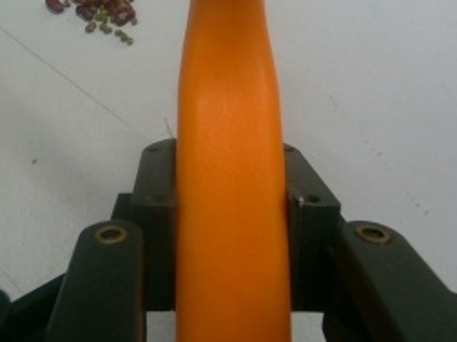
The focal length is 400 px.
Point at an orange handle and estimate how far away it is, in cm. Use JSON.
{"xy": [233, 268], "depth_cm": 7.4}
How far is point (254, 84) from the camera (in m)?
0.088
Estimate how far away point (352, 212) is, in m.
0.187
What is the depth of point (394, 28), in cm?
24.8
